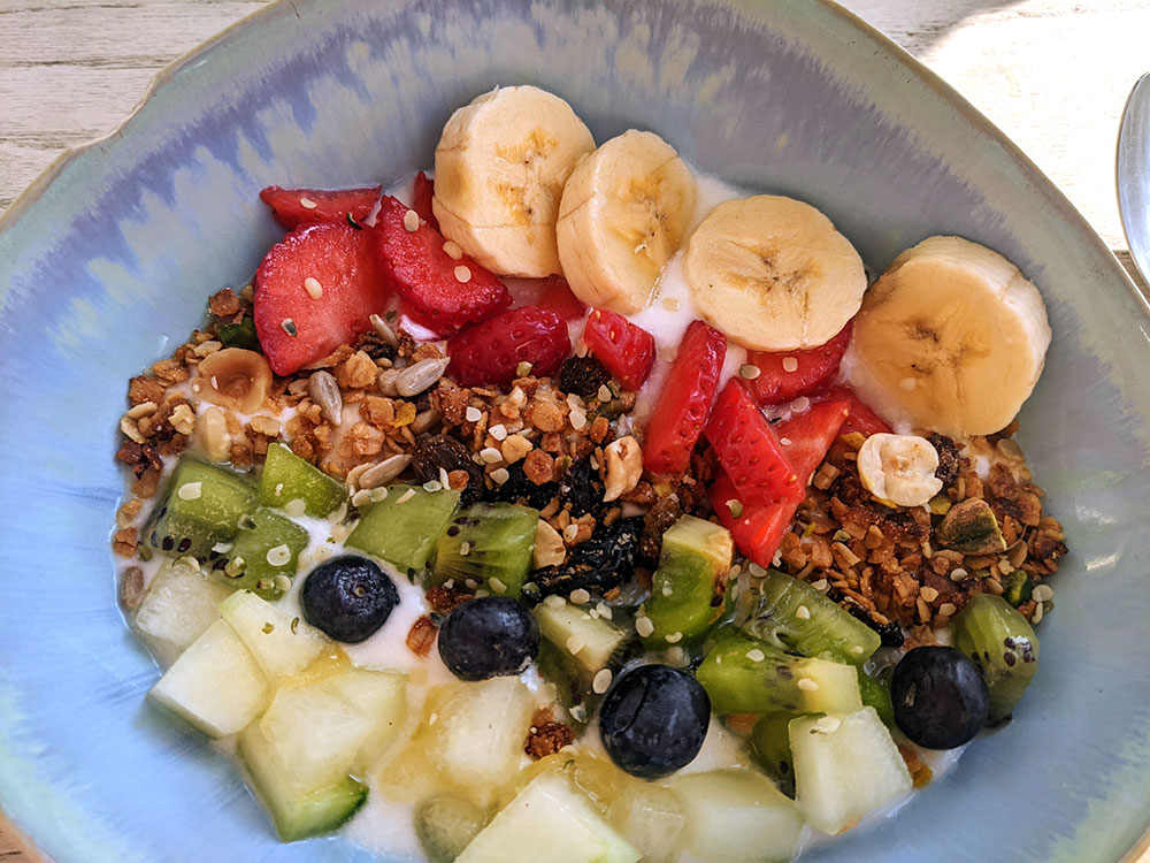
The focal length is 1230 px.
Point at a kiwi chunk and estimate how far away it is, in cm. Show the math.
Location: (774, 680)
Edge pixels: (698, 669), (858, 693)
Apparent span = sqrt((858 - 698)**2 + (693 - 669)**2) = 162 px
Physical span ~ 2.3 cm
Depth = focal length * physical span / apparent span = 1230 * 2.3 / 162 = 17.5 cm
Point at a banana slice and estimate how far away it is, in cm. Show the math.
Location: (953, 336)
Edge pixels: (903, 253), (1006, 424)
Apparent span = sqrt((1006 - 903)**2 + (424 - 253)**2) = 200 px
Physical span ~ 3.1 cm
Depth = focal length * physical span / apparent span = 1230 * 3.1 / 200 = 19.1 cm
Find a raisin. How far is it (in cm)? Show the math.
Location: (593, 562)
Edge pixels: (530, 597), (642, 532)
Apparent span = sqrt((642 - 530)**2 + (597 - 532)**2) = 129 px
Physical span ~ 1.9 cm
Depth = focal length * physical span / apparent span = 1230 * 1.9 / 129 = 18.1 cm
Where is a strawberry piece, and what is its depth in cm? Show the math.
Location: (804, 463)
Edge pixels: (735, 544), (837, 399)
Apparent span = sqrt((837 - 735)**2 + (544 - 399)**2) = 177 px
Physical span ~ 2.7 cm
Depth = focal length * physical span / apparent span = 1230 * 2.7 / 177 = 18.8 cm
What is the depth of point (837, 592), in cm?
18.9
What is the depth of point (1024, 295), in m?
0.18
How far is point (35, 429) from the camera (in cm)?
17.7
